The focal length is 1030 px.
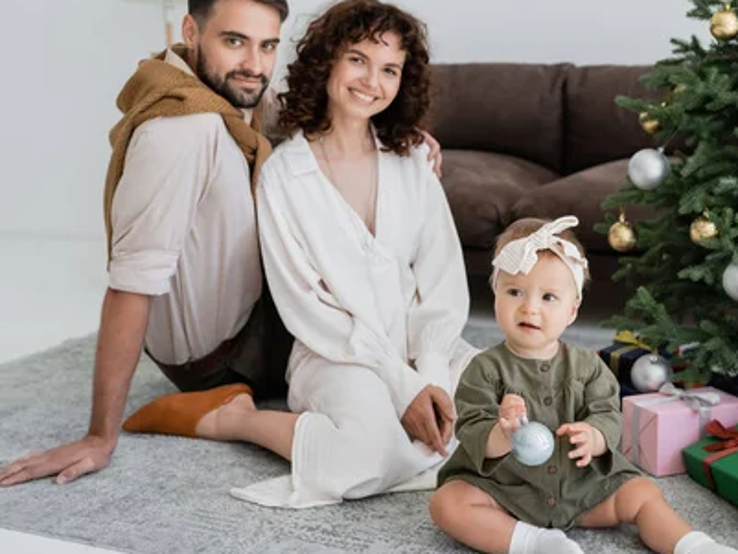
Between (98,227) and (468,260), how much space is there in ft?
9.51

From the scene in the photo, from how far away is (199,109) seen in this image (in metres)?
2.37

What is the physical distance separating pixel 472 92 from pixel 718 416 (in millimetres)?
2484

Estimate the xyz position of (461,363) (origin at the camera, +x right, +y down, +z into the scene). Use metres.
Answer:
(0.22, 0.21, 2.45)

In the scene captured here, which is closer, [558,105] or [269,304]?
[269,304]

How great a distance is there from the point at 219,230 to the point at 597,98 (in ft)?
7.47

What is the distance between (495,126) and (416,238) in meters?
1.99

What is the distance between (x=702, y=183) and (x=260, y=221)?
104cm

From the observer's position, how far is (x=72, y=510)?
6.87ft

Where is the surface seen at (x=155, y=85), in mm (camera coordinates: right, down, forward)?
(-498, -447, 2408)

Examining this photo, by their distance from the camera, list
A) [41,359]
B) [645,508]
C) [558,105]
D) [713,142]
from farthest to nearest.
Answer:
[558,105], [41,359], [713,142], [645,508]

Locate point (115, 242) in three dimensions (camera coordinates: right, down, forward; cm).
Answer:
(-57, -8, 234)

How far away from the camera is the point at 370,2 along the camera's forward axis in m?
2.37

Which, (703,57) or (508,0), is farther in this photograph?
(508,0)

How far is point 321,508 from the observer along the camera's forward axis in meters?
2.09

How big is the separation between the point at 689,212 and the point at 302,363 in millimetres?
969

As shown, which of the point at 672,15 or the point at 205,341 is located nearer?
the point at 205,341

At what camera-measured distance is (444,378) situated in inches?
92.5

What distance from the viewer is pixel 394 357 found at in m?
2.33

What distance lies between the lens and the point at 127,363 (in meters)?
2.26

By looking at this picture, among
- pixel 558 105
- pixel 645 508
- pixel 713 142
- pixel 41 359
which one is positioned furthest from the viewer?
pixel 558 105

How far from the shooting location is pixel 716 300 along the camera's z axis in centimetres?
245

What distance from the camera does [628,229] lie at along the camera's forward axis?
2.58 meters
